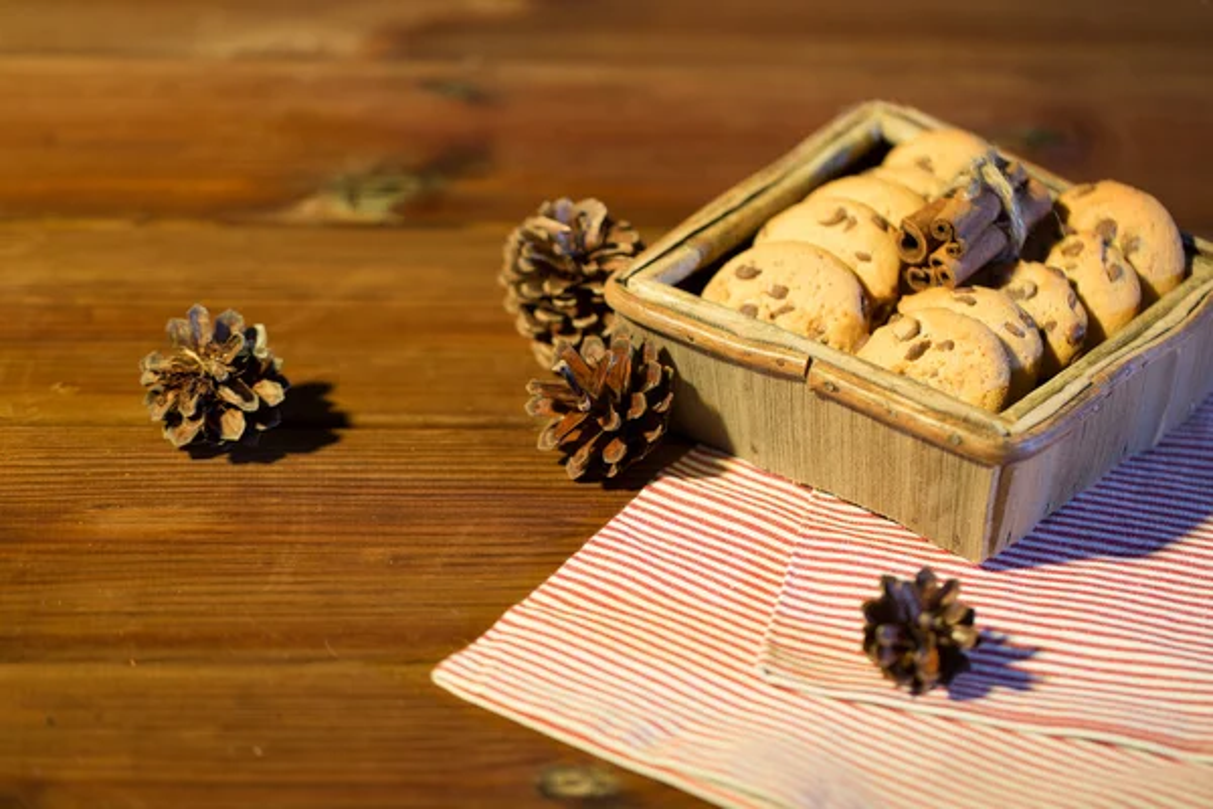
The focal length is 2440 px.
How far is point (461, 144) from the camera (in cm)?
118.5
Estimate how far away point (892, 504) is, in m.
0.922
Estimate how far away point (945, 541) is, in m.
0.913
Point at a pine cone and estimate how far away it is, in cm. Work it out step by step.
Location: (565, 272)
Opposite edges: (536, 358), (595, 201)
Span in pixels = √((595 - 536)² + (358 - 201)²) = 168 px
True span ≈ 6.9 cm
Distance = focal length · true span / span in pixels = 2440 · 6.9 / 168 = 100.2 cm
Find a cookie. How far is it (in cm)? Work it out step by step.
Location: (795, 292)
Opposite edges: (720, 270), (866, 316)
Span in pixels = √((866 - 720)² + (316 - 270)²) = 153 px
True span ≈ 5.8 cm
Distance = focal length · true span / span in pixels = 2440 · 5.8 / 153 = 92.5 cm
